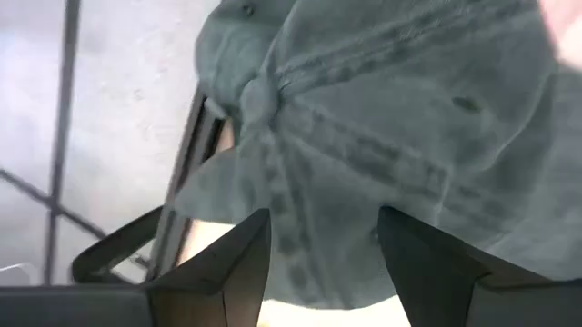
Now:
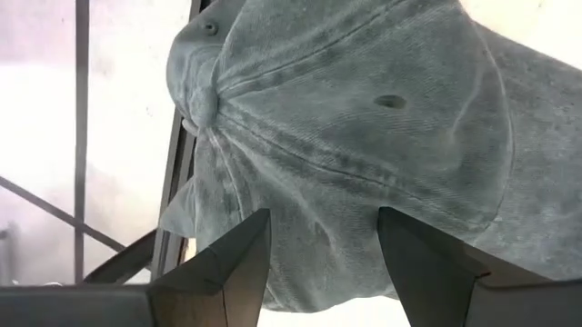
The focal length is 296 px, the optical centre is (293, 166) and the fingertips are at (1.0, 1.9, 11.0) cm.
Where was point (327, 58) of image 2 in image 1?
[397, 56]
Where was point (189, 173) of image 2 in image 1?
[204, 157]
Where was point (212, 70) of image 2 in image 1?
[265, 58]
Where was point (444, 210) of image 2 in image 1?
[481, 210]
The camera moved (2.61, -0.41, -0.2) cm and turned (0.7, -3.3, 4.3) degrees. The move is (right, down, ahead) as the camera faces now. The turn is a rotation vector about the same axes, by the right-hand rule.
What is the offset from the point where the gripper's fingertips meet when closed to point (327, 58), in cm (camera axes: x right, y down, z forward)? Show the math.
In image 1: (397, 56)
Lens distortion: small
Without the rotation = (397, 56) rotated by (-0.7, 3.3, -4.3) degrees = (407, 50)
Disparity in x = 407 − 327 = 80 px
Pixels from centre = 407 − 293 = 114 px
Depth = (focal length × move right − pixels from centre × move ahead) / disparity = (296 × 2.61 − 114 × (-0.2)) / 80 = (772.56 − (-22.8)) / 80 = 795.36 / 80 = 9.9 cm
Right of the camera = (x − centre x) × depth / focal length = (327 − 293) × 9.9 / 296 = 1.1 cm
Down from the camera = (y − centre y) × depth / focal length = (58 − 166) × 9.9 / 296 = -3.6 cm
Offset = (right, down, depth) − fingertips = (1.1, -3.6, 9.9) − (1.0, 1.9, 11.0) = (0.1, -5.5, -1.1) cm
Would closing now pinch that exact spot? no
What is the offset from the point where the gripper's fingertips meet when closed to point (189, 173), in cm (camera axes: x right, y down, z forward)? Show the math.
In image 1: (204, 157)
Lens distortion: small
Without the rotation = (204, 157) rotated by (-0.7, 3.3, -4.3) degrees = (222, 167)
Disparity in x = 222 − 189 = 33 px
Pixels from centre = 222 − 293 = -71 px
Depth = (focal length × move right − pixels from centre × move ahead) / disparity = (296 × 2.61 − (-71) × (-0.2)) / 33 = (772.56 − 14.2) / 33 = 758.36 / 33 = 23.0 cm
Right of the camera = (x − centre x) × depth / focal length = (189 − 293) × 23.0 / 296 = -8.1 cm
Down from the camera = (y − centre y) × depth / focal length = (173 − 166) × 23.0 / 296 = 0.5 cm
Offset = (right, down, depth) − fingertips = (-8.1, 0.5, 23.0) − (1.0, 1.9, 11.0) = (-9.1, -1.4, 12.0) cm
Would closing now pinch that exact spot? no
